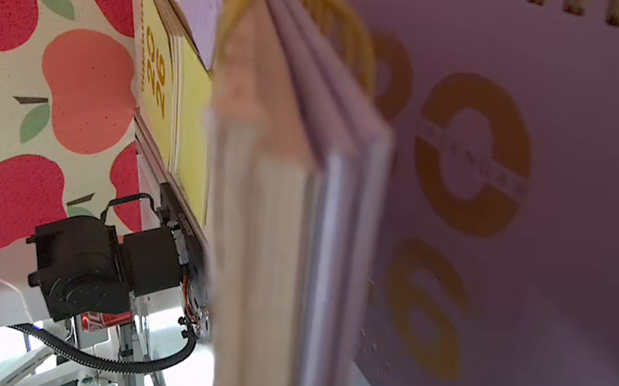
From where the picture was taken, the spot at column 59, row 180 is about 30.2 inches away.
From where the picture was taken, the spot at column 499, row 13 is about 4.3 inches away.
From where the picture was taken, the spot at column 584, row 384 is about 4.4 inches away.
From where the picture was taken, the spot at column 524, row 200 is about 4.5 inches away.
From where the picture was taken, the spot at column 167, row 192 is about 22.4 inches away.
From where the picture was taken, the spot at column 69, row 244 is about 17.5 inches away.
